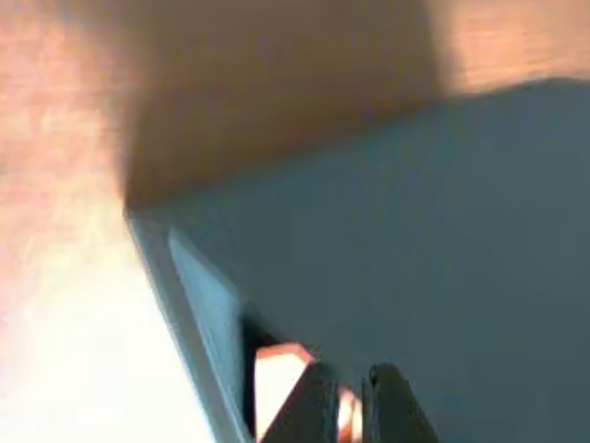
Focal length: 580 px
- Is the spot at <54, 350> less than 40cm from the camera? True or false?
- true
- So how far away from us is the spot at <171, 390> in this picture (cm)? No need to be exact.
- 30cm
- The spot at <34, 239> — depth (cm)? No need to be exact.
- 27cm
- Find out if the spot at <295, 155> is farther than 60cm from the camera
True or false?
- false
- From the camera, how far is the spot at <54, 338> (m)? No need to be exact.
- 0.27m
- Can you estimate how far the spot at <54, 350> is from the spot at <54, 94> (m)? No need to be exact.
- 0.11m
